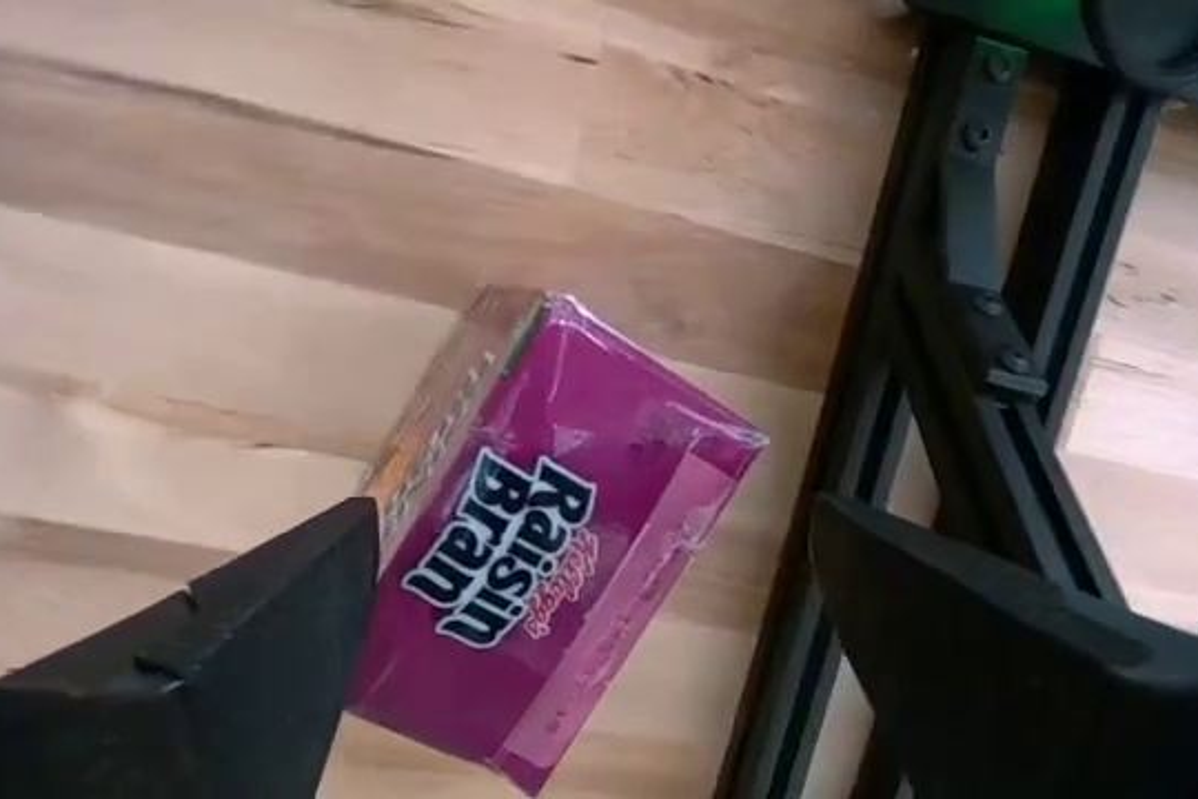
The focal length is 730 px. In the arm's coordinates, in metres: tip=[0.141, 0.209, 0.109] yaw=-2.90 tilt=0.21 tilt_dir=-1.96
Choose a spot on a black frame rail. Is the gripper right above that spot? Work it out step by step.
Black frame rail: pixel (966, 400)
Going straight down, the gripper lands at: (605, 528)
Offset right in the image: about 0.113 m
Offset up in the image: about 0.005 m
Image right, in the arm's axes = (cos(yaw), sin(yaw)) = (cos(-2.90), sin(-2.90)) = (-0.971, -0.239)
Image up, in the arm's axes = (-sin(yaw), cos(yaw)) = (0.239, -0.971)
Move = offset right * image right + offset up * image up = 0.113 * (-0.971, -0.239) + 0.005 * (0.239, -0.971) = (-0.109, -0.032) m
New position = tip + move = (0.141, 0.209) + (-0.109, -0.032) = (0.032, 0.177) m
Distance to move = sqrt((-0.109)^2 + (-0.032)^2) = 0.114 m
Lined up (within 0.02 m)? 0.114 >= 0.02, so no
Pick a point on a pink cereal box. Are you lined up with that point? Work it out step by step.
Pink cereal box: pixel (555, 564)
Going straight down, the gripper lands at: (605, 528)
Offset right in the image: about -0.008 m
Offset up in the image: about -0.002 m
Image right, in the arm's axes = (cos(yaw), sin(yaw)) = (cos(-2.90), sin(-2.90)) = (-0.971, -0.239)
Image up, in the arm's axes = (-sin(yaw), cos(yaw)) = (0.239, -0.971)
Move = offset right * image right + offset up * image up = -0.008 * (-0.971, -0.239) + (-0.002) * (0.239, -0.971) = (0.007, 0.004) m
New position = tip + move = (0.141, 0.209) + (0.007, 0.004) = (0.148, 0.213) m
Distance to move = sqrt(0.007^2 + 0.004^2) = 0.008 m
Lined up (within 0.02 m)? 0.008 < 0.02, so yes
